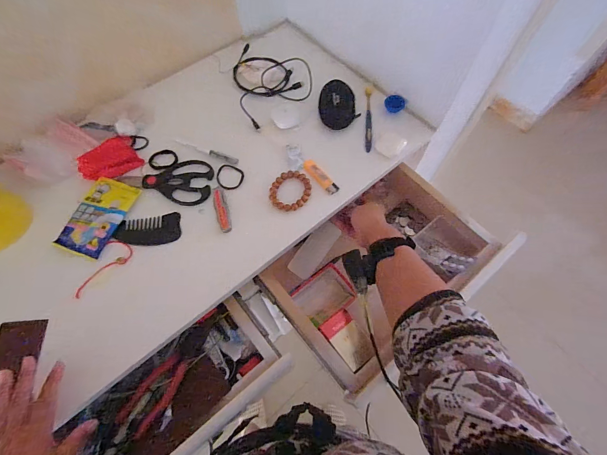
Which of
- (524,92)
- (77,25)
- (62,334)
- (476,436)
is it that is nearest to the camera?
(476,436)

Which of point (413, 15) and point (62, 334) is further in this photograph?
point (413, 15)

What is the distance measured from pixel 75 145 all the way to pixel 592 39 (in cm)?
218.6

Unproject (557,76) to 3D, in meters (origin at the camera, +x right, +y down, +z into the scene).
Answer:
(1.407, -0.836, 1.741)

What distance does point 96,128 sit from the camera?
597 mm

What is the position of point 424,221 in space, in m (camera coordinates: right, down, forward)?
(0.259, -0.012, 0.673)

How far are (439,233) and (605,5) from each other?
169.6cm

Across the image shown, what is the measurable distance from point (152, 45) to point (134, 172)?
0.285 metres

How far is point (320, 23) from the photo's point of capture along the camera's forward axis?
2.347 feet

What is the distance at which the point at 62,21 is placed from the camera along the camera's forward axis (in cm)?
55.1

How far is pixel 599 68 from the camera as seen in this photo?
6.404 ft

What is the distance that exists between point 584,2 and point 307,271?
1982 millimetres

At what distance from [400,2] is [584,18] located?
160.8cm

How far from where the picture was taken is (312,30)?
72.9 cm

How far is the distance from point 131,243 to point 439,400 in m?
0.498

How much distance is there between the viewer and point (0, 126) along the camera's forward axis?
55.7 centimetres

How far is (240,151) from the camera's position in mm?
605

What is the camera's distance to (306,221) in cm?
55.3

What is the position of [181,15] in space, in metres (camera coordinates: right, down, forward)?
(-0.254, -0.442, 0.656)

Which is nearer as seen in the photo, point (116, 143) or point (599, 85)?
point (116, 143)

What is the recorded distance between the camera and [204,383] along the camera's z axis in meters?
0.509

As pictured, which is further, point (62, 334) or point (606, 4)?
point (606, 4)

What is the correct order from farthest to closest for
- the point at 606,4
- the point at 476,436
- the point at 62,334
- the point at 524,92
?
the point at 524,92 → the point at 606,4 → the point at 62,334 → the point at 476,436
